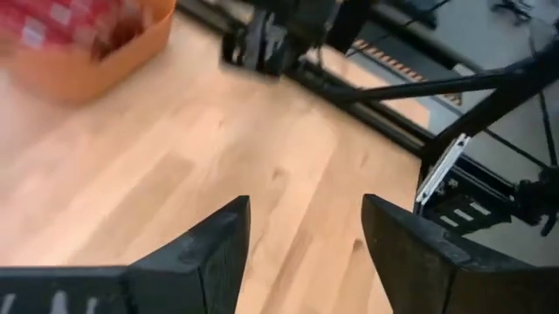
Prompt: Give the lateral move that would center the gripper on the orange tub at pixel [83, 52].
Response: My estimate is 25.3cm left.

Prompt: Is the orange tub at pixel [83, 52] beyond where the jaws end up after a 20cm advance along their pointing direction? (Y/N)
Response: Y.

